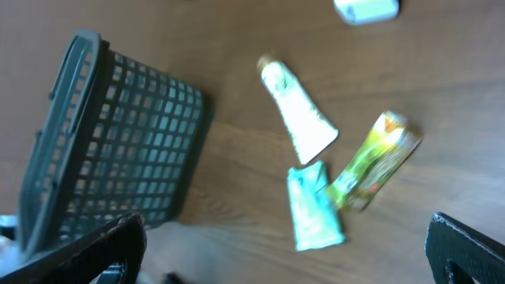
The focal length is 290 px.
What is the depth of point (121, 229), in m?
0.082
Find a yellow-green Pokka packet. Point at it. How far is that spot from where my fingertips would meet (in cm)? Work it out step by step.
Where the fingertips would meet: at (283, 227), depth ≈ 9.5 cm
Yellow-green Pokka packet: at (393, 139), depth ≈ 34.2 cm
Ahead = object depth - fingertip depth = 34.2 - 9.5 = 24.7 cm
Right of the fingertips ≈ 12.8 cm
Down from the fingertips ≈ -1.3 cm
Total distance = sqrt(ahead^2 + right^2 + down^2) = sqrt(24.7^2 + 12.8^2 + (-1.3)^2) = 27.8 cm
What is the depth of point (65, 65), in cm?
68.2
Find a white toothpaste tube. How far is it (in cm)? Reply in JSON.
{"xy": [314, 132], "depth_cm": 46.7}
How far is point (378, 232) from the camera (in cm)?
38.4
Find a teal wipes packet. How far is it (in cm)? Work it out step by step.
Location: (316, 219)
Edges: (303, 169), (321, 247)
Apparent size = sqrt((321 - 303)^2 + (247 - 169)^2) = 80 px
True size ≈ 11.5 cm
Distance from the camera = focal length * true size / apparent size = 290 * 11.5 / 80 = 41.7 cm
